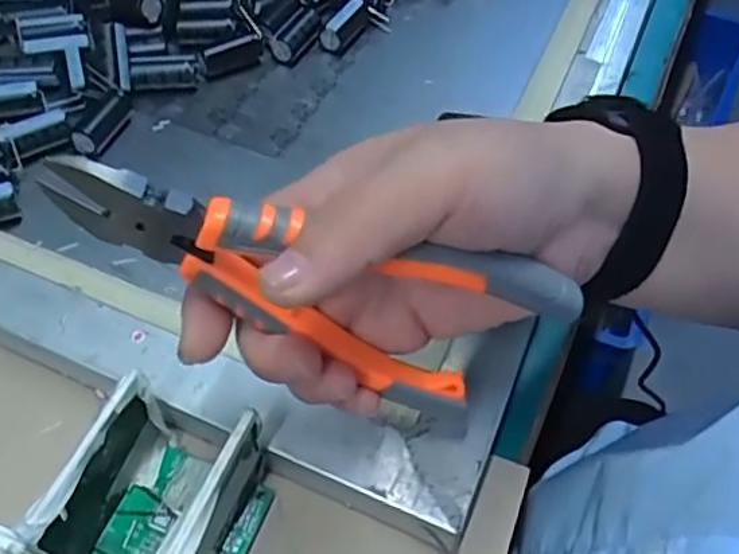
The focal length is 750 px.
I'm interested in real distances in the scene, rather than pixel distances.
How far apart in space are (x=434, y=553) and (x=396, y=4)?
355 mm

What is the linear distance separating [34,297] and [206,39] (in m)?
0.214

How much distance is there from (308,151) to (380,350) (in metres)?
0.175

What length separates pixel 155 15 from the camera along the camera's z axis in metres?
0.442

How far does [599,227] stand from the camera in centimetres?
24.1

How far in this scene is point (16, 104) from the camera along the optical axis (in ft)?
1.324

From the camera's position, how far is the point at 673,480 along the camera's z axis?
0.808 ft

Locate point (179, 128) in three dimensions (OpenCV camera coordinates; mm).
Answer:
(-107, -84, 418)

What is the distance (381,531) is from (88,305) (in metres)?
0.154

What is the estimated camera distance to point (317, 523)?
0.286m

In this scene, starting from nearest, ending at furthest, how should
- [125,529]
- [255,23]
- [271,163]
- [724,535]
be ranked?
[724,535] → [125,529] → [271,163] → [255,23]

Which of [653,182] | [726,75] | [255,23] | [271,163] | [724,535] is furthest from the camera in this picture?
[726,75]

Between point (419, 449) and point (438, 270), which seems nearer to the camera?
point (438, 270)

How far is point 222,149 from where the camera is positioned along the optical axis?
40.2 centimetres

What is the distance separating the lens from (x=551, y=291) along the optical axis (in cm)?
22.4

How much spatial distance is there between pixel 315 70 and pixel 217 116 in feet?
0.239

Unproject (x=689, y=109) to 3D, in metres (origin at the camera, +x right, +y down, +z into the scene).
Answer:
(0.645, -0.338, 1.548)

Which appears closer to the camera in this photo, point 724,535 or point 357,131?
point 724,535

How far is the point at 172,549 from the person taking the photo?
22.7 cm

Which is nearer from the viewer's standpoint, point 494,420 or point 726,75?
point 494,420

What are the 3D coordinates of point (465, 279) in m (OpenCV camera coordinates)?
(0.028, 0.001, 0.219)

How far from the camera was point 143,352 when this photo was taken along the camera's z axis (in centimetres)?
30.3

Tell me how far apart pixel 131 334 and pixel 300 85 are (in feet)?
0.678
